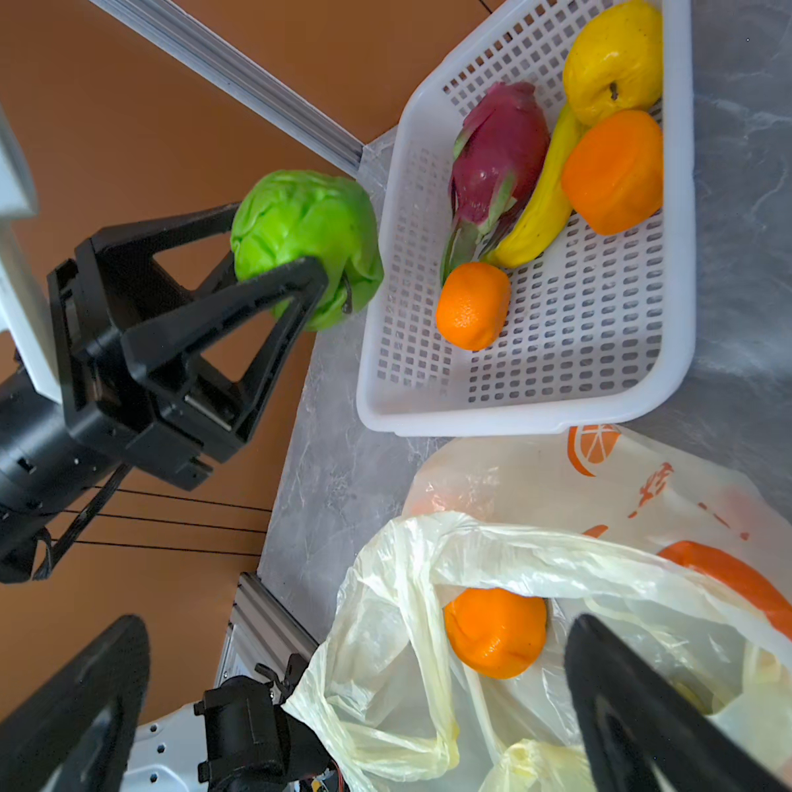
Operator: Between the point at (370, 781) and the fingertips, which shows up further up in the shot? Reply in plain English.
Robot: In the shot, the fingertips appear further up.
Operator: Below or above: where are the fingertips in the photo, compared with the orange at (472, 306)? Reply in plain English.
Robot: The fingertips appear below the orange at (472, 306) in the photo.
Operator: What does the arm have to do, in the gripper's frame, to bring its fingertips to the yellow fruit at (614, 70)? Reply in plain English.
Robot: The TCP reaches the yellow fruit at (614, 70) after a tool-frame translation of 196 mm right, 133 mm up and 326 mm forward.
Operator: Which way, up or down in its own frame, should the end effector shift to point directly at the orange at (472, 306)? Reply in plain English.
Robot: For pointing at the orange at (472, 306), the required vertical shift in the end effector's frame is down.
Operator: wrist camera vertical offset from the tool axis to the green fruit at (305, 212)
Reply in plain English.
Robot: A correction of 65 mm up.
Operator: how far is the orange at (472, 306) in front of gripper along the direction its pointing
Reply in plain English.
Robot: Estimated 308 mm.
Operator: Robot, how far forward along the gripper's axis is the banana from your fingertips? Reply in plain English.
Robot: 336 mm.
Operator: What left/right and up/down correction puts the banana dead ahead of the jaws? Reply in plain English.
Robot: 169 mm right and 41 mm up.
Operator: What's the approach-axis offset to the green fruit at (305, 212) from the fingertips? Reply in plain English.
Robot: Around 124 mm forward.
